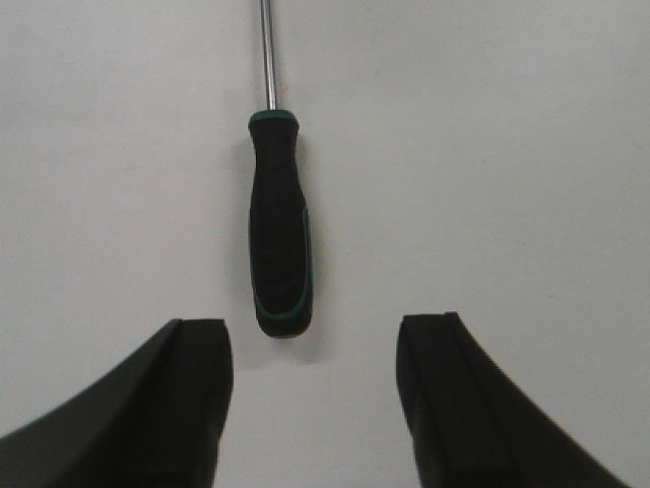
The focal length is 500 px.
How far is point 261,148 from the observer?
0.246m

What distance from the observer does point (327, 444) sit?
249 millimetres

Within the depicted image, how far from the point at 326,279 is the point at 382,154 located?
0.243ft

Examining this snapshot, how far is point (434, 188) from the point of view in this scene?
0.269 metres

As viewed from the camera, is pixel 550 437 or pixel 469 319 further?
pixel 469 319

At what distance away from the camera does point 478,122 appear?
0.901 feet

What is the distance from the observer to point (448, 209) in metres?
0.267

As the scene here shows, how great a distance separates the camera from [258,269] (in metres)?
0.229

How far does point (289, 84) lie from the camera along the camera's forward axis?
277 millimetres

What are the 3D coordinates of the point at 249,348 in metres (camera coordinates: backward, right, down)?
(-0.256, -0.033, 0.064)

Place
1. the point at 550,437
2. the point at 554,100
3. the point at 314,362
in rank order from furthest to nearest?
the point at 554,100 → the point at 314,362 → the point at 550,437

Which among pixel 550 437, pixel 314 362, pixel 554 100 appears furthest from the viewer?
pixel 554 100

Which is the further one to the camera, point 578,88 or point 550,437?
point 578,88

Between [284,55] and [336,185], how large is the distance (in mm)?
80

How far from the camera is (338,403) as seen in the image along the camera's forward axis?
0.252 metres

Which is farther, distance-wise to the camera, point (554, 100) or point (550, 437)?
point (554, 100)

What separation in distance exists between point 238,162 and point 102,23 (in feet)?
0.363

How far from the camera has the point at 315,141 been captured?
27.2cm

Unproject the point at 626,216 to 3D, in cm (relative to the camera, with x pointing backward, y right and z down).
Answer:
(-26.8, 16.6, -0.4)

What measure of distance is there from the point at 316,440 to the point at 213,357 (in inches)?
6.90

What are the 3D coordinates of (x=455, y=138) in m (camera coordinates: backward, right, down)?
(-0.273, 0.077, -0.046)

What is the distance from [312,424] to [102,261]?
5.33 inches

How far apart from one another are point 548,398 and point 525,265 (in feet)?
0.218
